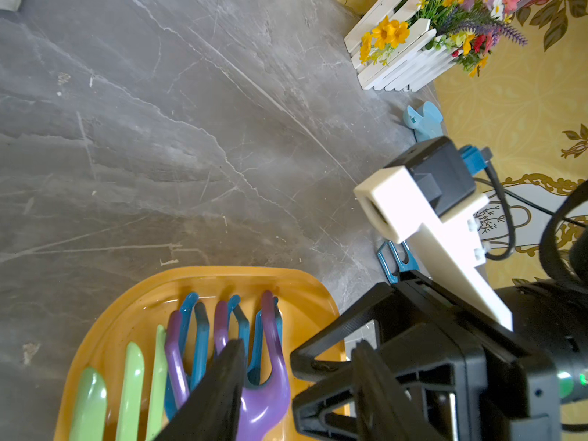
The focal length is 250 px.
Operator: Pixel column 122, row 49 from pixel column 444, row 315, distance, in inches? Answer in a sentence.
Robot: Taking depth into account, pixel column 122, row 49 and pixel column 444, row 315 are 11.8 in apart.
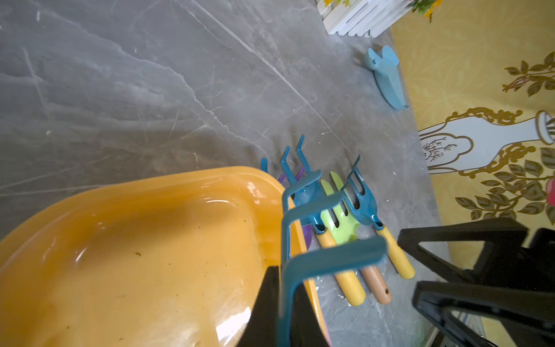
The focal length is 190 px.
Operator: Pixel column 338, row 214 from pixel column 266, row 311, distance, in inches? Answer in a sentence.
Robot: Taking depth into account, pixel column 338, row 214 and pixel column 266, row 311 are 9.1 in apart.
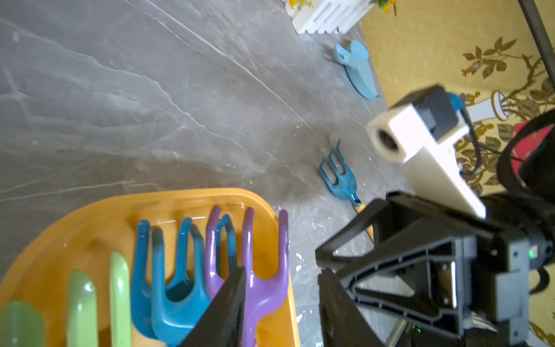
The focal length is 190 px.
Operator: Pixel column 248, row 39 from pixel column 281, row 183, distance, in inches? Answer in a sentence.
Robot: Taking depth into account, pixel column 248, row 39 and pixel column 281, row 183 are 8.5 in apart.
